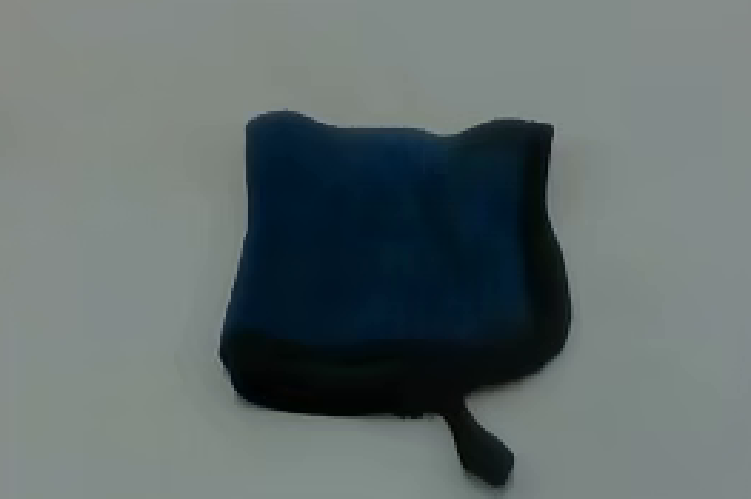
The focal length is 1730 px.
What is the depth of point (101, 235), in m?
0.62
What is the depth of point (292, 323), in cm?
57.7
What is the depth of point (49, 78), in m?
0.66
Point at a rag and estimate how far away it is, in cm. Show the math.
Position in the image: (392, 263)
Edges: (237, 269), (568, 310)
Apparent span = √((568 - 237)² + (310 - 269)²) = 334 px
Physical span ≈ 11.3 cm
Depth = focal length · physical span / apparent span = 1730 · 11.3 / 334 = 58.5 cm
